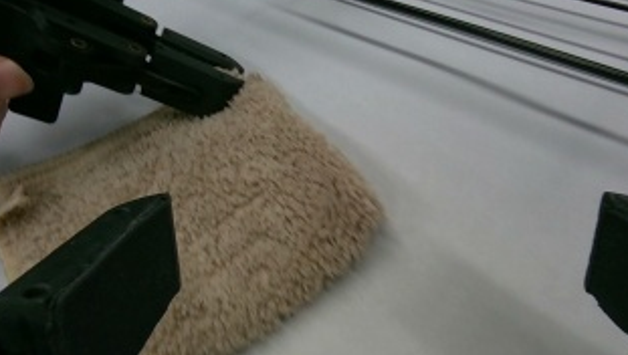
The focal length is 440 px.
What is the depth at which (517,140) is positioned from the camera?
0.16 m

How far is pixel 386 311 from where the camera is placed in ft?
0.46

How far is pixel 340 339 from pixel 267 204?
0.05 meters

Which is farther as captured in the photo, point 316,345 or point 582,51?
point 582,51

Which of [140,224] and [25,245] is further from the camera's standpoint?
[25,245]

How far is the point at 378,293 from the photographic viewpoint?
0.479 feet

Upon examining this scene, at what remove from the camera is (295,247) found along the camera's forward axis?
15.3cm

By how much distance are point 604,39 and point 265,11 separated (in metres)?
0.18

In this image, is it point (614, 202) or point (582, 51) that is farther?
point (582, 51)

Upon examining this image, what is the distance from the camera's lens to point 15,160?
250mm

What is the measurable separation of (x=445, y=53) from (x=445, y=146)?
55 millimetres

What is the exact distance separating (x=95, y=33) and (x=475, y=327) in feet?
0.56

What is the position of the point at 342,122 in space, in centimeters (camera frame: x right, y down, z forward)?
(1.3, -2.5, 19.5)

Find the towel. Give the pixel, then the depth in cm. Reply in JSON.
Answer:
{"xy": [239, 202], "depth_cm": 16.6}

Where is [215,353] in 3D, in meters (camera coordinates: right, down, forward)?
(-0.031, 0.057, 0.142)

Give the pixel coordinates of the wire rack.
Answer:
[568, 7]

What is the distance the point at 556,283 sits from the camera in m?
0.13

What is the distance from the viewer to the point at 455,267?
143 mm

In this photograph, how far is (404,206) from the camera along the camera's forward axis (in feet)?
0.53
